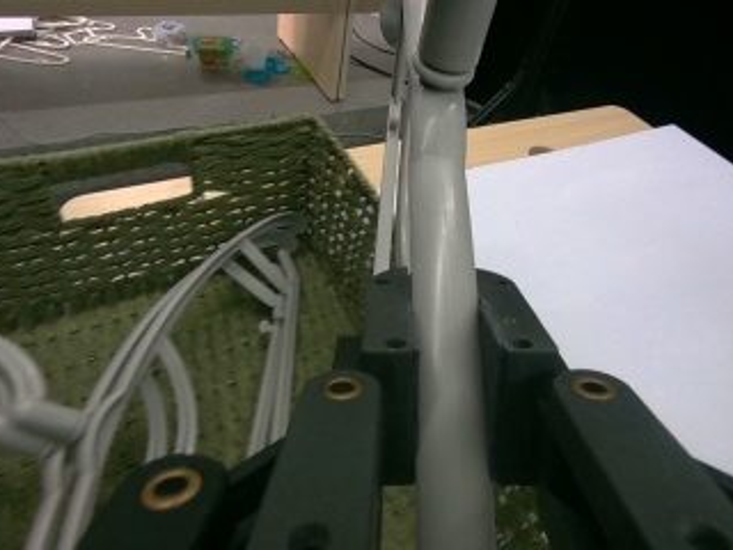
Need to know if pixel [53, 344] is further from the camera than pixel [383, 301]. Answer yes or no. Yes
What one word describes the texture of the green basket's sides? Woven
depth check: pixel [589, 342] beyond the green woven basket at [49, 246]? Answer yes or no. Yes
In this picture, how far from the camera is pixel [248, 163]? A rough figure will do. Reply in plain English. It's roughly 36 cm from the lens.
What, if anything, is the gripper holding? The gripper is holding a smooth grey rod-like part between its black jaws.
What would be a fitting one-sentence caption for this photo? A robot gripper works beside a green basket with grey parts in it, next to a white sheet on a table.
